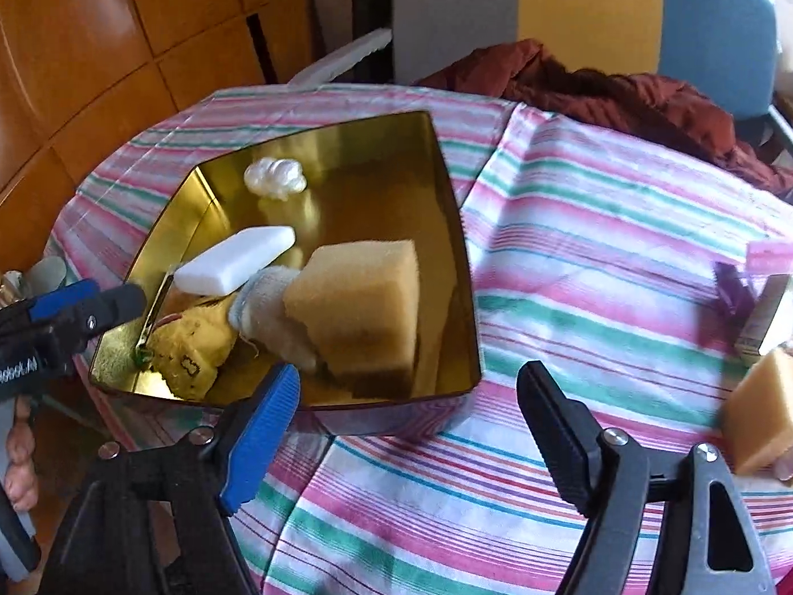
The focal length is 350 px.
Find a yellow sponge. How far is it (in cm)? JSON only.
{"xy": [353, 296], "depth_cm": 14.6}
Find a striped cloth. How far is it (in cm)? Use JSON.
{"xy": [597, 234], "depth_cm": 26.1}
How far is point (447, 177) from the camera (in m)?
0.242
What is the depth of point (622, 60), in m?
0.633
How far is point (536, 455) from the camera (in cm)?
16.5
